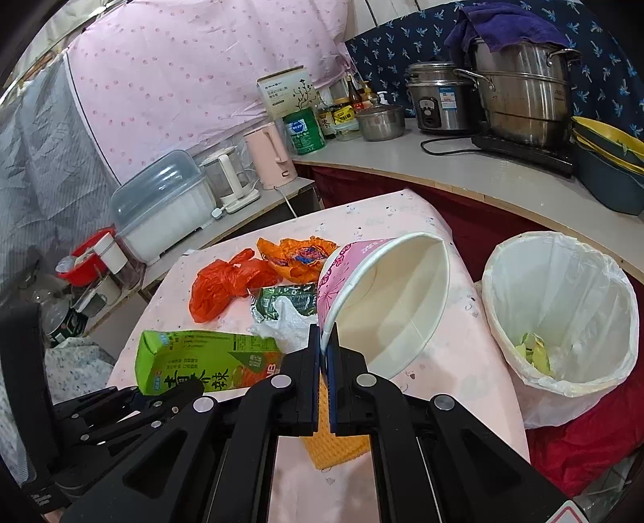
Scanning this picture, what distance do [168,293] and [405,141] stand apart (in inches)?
32.38

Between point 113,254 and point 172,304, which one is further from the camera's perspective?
point 113,254

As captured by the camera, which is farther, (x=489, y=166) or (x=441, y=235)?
(x=489, y=166)

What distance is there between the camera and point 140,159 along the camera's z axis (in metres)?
0.735

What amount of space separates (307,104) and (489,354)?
1014 millimetres

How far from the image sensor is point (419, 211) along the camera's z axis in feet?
1.389

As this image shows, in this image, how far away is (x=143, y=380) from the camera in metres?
0.124

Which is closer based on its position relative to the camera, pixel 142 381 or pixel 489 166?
pixel 142 381

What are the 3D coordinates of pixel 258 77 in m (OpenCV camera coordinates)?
(-0.288, -0.852, 0.826)

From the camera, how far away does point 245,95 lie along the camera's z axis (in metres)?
0.851

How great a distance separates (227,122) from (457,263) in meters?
1.034

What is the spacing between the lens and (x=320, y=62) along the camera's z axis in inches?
36.06

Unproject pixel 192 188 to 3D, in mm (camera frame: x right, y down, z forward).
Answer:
(-444, -281, 733)

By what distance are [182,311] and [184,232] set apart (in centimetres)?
47.1

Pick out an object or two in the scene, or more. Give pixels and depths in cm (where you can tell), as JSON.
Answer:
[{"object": "white liner", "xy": [564, 314]}, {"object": "pink-patterned paper cup", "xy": [387, 298], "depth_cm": 16.7}]

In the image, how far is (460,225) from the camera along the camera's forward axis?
0.561 meters

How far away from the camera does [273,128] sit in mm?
745

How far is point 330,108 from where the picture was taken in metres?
1.003
